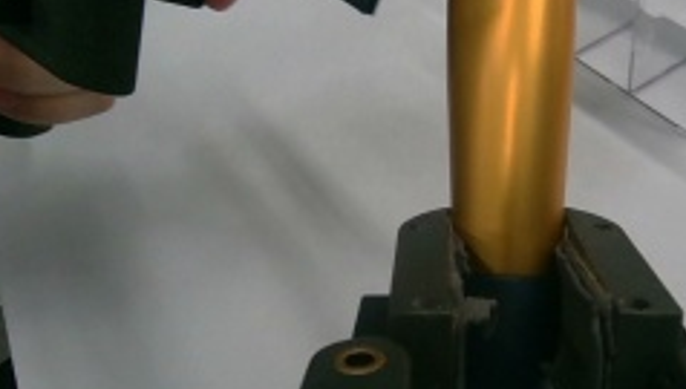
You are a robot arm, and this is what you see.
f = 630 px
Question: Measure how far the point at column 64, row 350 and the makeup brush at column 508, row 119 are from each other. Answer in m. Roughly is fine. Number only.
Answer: 0.25

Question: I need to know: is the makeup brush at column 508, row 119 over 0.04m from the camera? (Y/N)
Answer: Y

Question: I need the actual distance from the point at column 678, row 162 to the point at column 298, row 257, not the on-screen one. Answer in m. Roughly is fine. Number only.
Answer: 0.17

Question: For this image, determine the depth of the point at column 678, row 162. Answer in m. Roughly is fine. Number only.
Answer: 0.25

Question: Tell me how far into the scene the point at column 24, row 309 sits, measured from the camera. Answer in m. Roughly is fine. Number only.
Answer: 0.30

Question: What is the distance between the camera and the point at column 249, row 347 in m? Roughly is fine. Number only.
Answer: 0.25

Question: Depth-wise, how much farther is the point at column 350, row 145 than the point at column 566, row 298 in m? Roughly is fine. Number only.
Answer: 0.24

